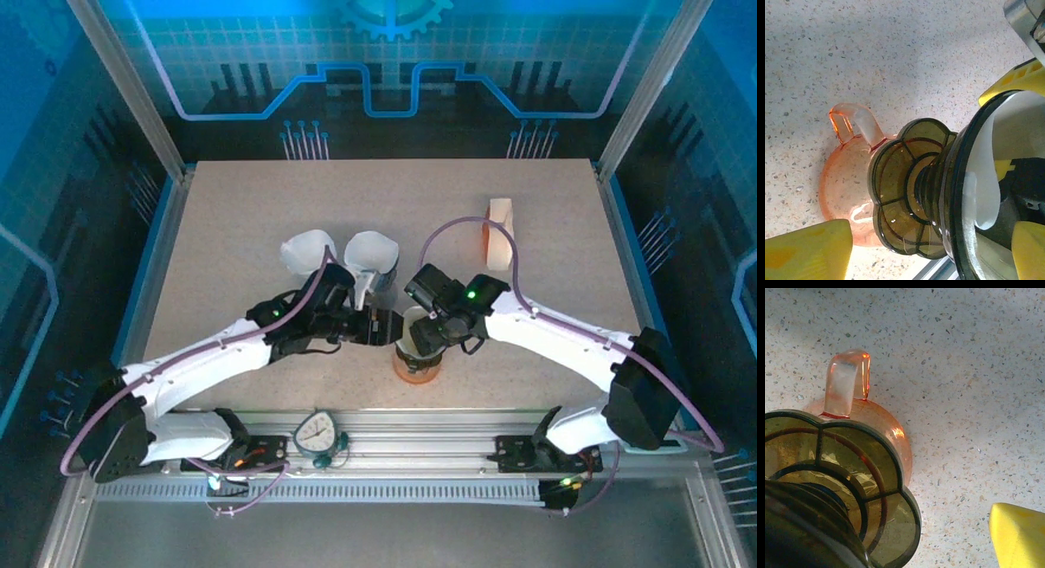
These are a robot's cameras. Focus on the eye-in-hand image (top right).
From the camera, how far is the filter seen at (983, 181)?
Answer:
about 9.3 cm
Which sits closer to the camera, the mug seen at (841, 187) or the dripper seen at (908, 187), in this frame?
Answer:
the dripper
How far from the camera would you say pixel (1042, 25) is?
Answer:
about 7.4 cm
Can you measure the mug seen at (841, 187) to pixel (798, 263)?
Answer:
about 16.8 cm
